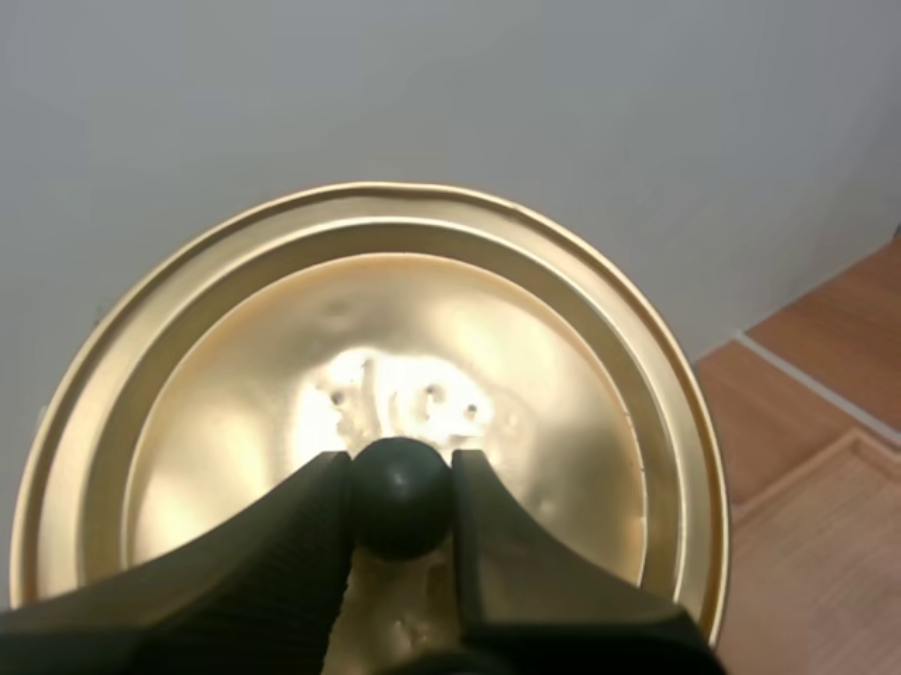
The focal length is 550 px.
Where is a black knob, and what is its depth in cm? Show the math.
Position in the image: (401, 491)
Opposite edges: (400, 438), (400, 558)
Span in pixels = 558 - 438 = 120 px
Real span ≈ 2.5 cm
Distance = focal length · real span / span in pixels = 550 · 2.5 / 120 = 11.5 cm
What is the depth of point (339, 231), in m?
0.146
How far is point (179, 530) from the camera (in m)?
0.131
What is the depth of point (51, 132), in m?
0.210
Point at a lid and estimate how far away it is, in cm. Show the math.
Position in the image: (342, 317)
Opposite edges: (60, 387), (708, 419)
Span in pixels = √((708 - 60)² + (419 - 387)²) = 649 px
Real span ≈ 15.9 cm
Distance = focal length · real span / span in pixels = 550 · 15.9 / 649 = 13.5 cm
